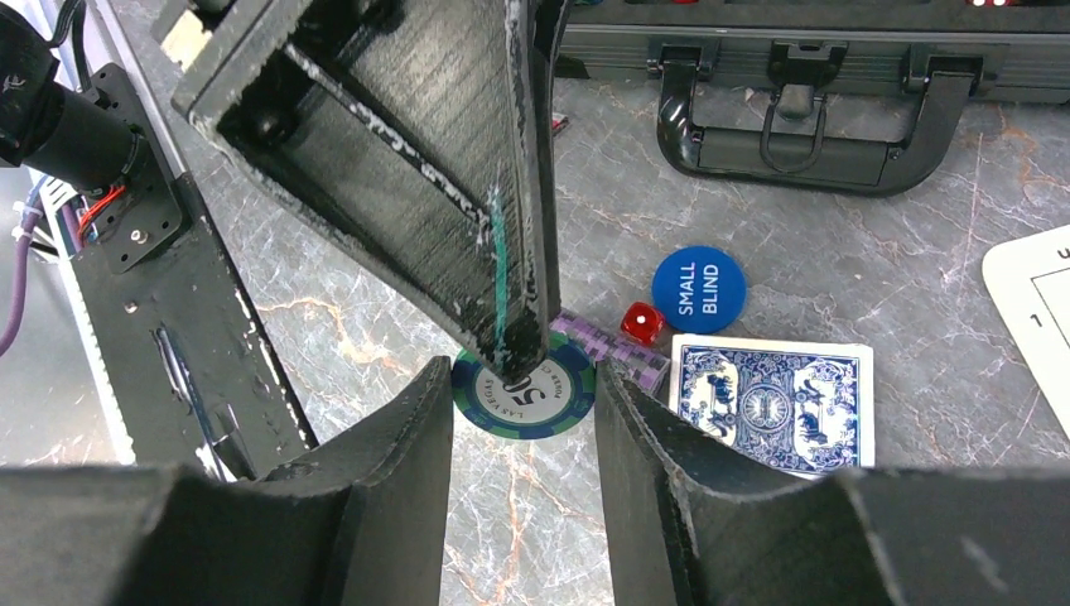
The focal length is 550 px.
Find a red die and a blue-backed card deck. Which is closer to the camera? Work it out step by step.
Red die: pixel (644, 321), depth: about 28.1 cm
Blue-backed card deck: pixel (774, 394), depth: about 25.4 cm
Comparison: 25.4 < 28.1
Answer: blue-backed card deck
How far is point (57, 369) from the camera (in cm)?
40.2
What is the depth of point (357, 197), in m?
0.115
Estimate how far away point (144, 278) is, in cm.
39.9
